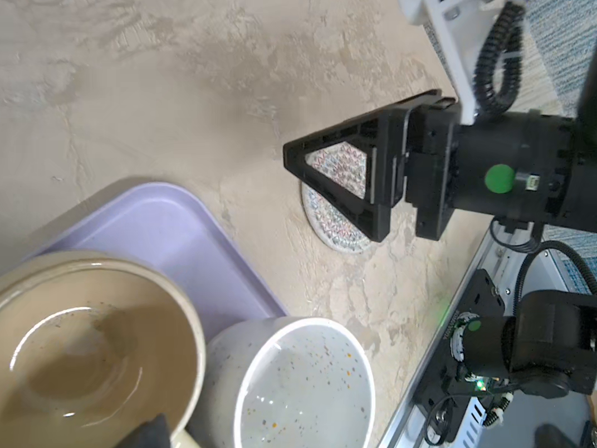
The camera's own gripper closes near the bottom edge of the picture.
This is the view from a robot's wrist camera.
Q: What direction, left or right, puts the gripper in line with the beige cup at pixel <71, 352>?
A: Left
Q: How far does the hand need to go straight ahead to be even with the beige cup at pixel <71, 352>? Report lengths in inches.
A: 3.9in
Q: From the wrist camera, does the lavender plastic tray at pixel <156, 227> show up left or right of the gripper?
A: Left
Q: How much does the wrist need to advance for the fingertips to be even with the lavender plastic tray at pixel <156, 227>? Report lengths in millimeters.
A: 167mm
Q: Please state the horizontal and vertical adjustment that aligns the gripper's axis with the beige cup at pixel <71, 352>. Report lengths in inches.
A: 6.1in to the left / 2.5in down
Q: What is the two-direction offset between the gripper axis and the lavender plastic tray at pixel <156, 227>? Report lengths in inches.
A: 5.0in to the left / 0.9in down
